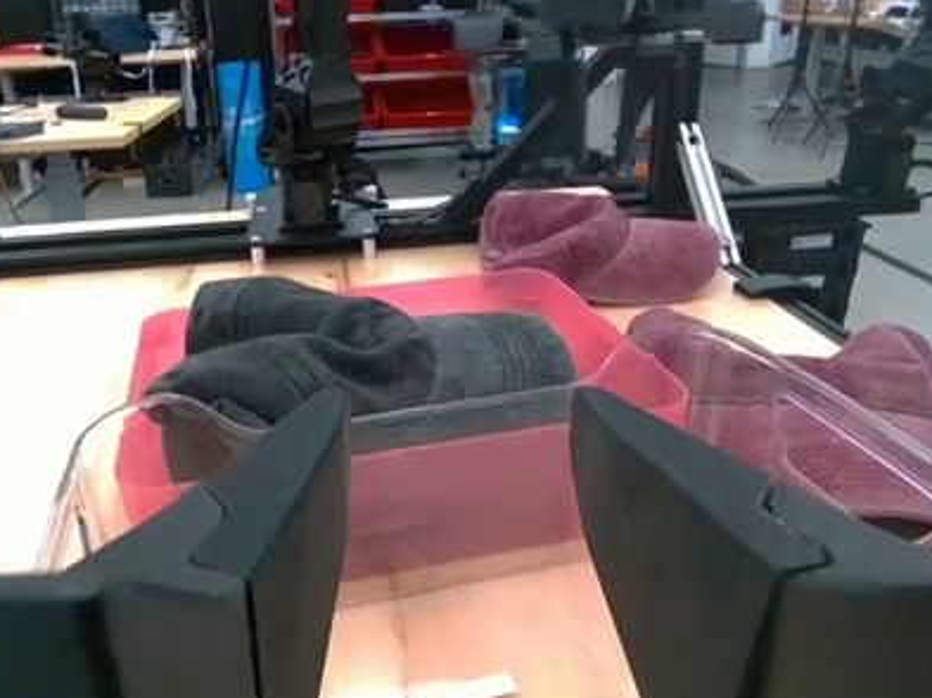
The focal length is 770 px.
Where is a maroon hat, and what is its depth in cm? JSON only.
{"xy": [634, 262], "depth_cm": 61.2}
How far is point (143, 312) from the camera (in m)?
0.646
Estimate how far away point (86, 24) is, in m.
3.469
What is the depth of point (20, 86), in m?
3.524
